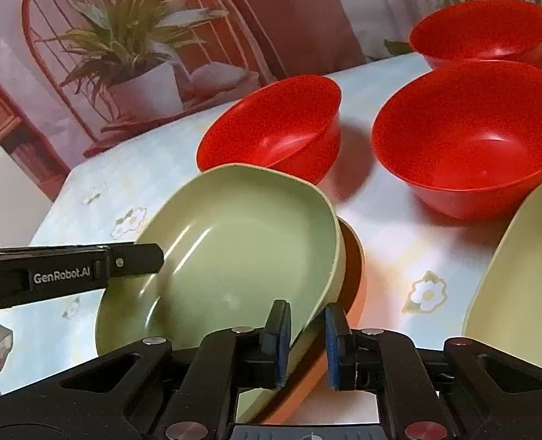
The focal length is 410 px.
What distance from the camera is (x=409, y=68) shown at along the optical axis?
358 millimetres

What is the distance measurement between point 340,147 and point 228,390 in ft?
0.89

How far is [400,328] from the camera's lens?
193 mm

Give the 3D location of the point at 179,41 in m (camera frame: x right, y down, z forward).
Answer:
(-0.133, -0.249, 0.526)

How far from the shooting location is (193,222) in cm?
23.3

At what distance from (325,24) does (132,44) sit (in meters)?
0.29

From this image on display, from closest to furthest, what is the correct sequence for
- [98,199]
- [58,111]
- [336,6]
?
[336,6], [98,199], [58,111]

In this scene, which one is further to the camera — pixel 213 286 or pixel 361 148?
pixel 361 148

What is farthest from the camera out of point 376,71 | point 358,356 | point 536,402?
point 376,71

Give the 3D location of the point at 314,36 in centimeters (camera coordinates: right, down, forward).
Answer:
(5.1, -23.4, 48.3)

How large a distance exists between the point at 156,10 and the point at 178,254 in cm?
41.6

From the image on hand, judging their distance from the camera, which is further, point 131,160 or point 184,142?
point 131,160

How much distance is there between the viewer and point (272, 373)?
3.64 inches

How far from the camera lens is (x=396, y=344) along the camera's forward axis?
0.287ft

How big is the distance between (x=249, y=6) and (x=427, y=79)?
317mm

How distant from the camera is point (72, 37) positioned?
0.55m

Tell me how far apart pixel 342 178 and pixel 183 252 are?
0.13m

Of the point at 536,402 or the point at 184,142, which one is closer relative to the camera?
the point at 536,402

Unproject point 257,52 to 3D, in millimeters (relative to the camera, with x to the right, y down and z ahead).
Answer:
(-21, -227, 521)

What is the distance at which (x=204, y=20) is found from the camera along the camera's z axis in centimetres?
49.1

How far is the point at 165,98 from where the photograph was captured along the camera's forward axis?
1.993 feet

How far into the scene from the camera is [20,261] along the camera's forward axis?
15.5cm

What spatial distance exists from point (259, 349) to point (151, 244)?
0.14 metres
